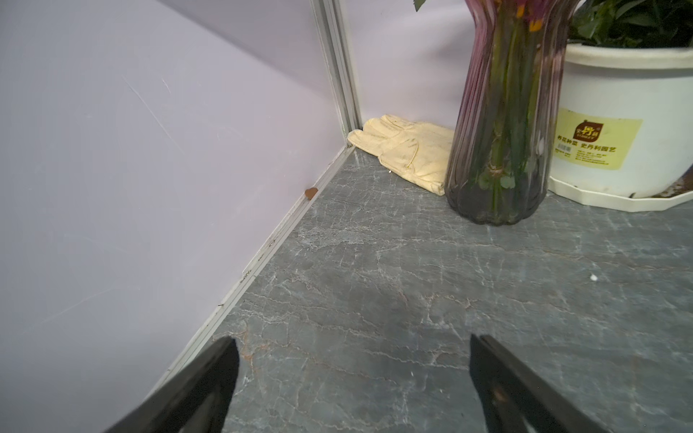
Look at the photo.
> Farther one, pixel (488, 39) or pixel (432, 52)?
pixel (432, 52)
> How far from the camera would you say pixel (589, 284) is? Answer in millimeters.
212 millimeters
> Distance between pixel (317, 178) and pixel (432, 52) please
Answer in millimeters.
276 millimeters
